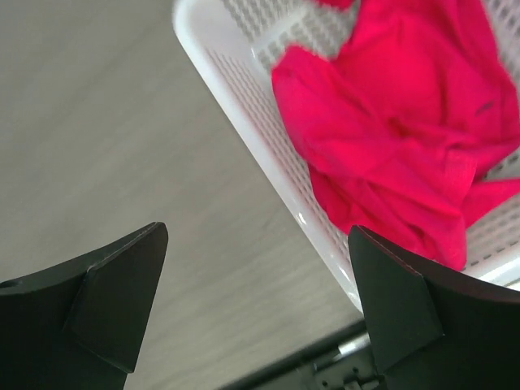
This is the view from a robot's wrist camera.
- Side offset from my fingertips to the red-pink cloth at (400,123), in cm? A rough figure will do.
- 13 centimetres to the right or so.
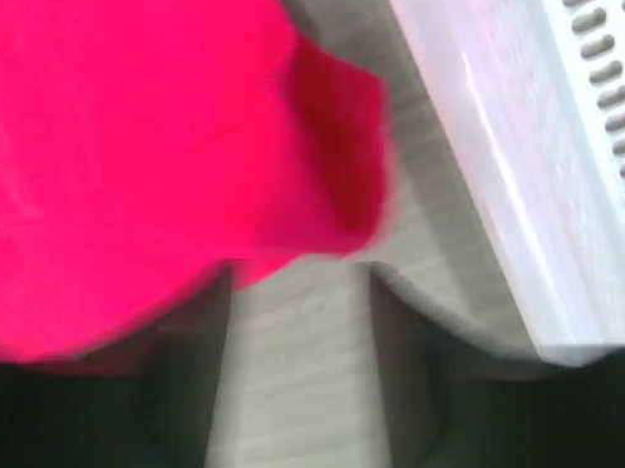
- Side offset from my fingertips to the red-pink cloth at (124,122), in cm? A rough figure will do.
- 8 centimetres to the left or so.
